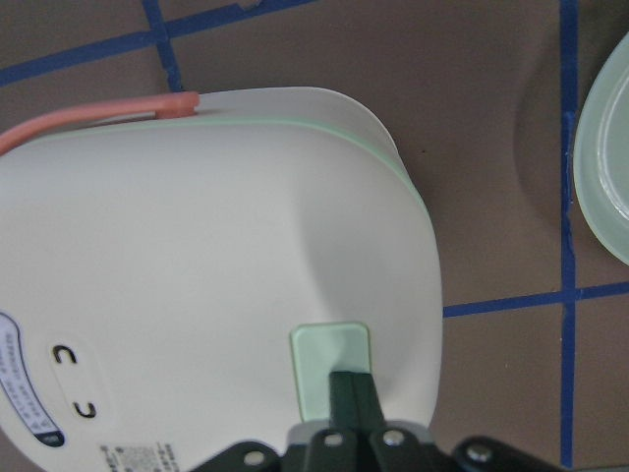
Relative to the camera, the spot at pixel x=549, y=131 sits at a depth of 29.0 cm.
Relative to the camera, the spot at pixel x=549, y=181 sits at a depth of 30.4 cm.
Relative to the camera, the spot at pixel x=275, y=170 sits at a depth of 13.6 cm.
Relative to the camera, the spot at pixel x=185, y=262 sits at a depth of 14.2 cm.
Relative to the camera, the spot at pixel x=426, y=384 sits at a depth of 16.4 cm.
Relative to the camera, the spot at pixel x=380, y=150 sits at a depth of 15.8 cm.
